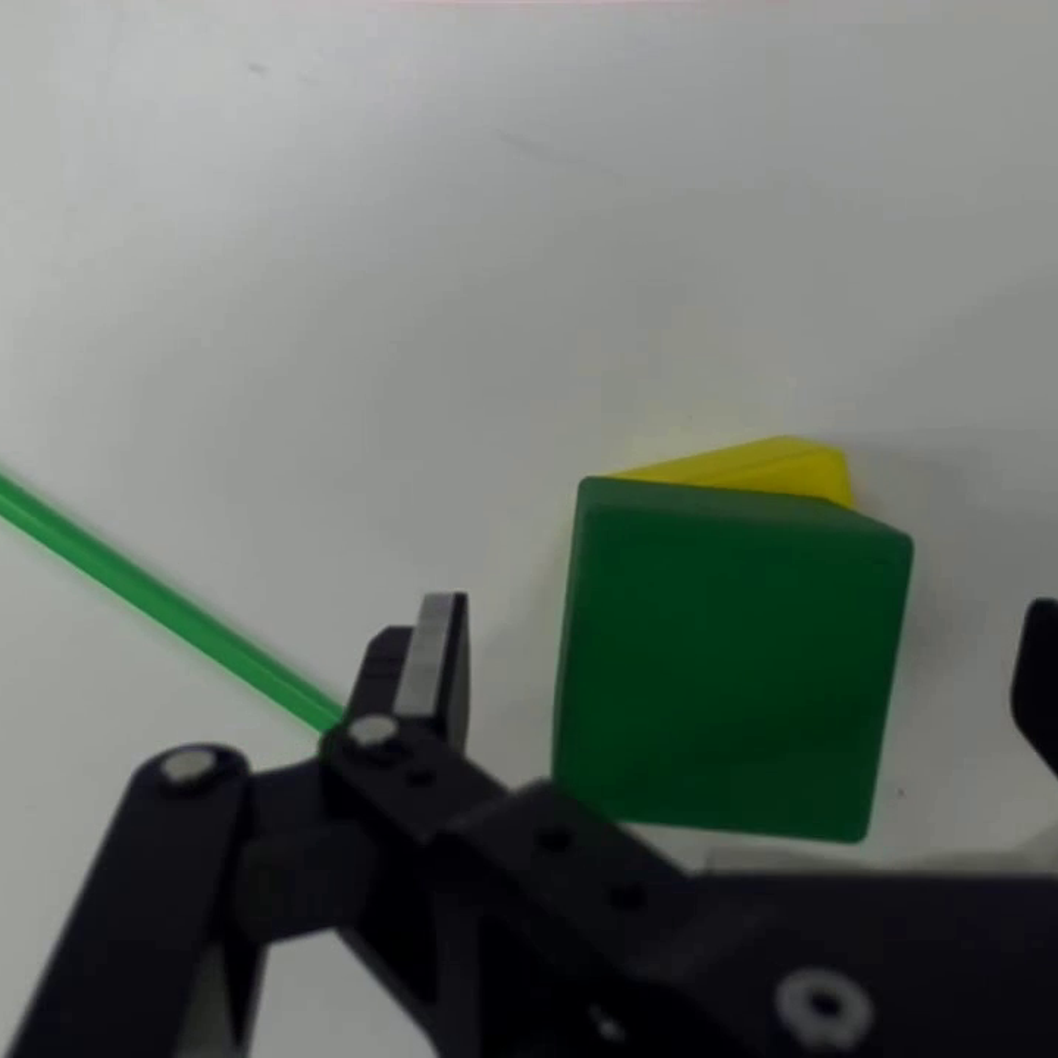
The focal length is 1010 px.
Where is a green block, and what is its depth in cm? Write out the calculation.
Location: (729, 661)
Edges: (562, 642), (890, 677)
Span in pixels = √((890 − 562)² + (677 − 642)²) = 330 px
Real span ≈ 5.9 cm
Distance from the camera = focal length × real span / span in pixels = 1010 × 5.9 / 330 = 18.1 cm
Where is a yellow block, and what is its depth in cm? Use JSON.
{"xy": [753, 469], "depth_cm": 21.5}
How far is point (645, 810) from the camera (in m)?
0.187
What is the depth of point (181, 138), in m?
0.240
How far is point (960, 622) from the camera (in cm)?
25.3
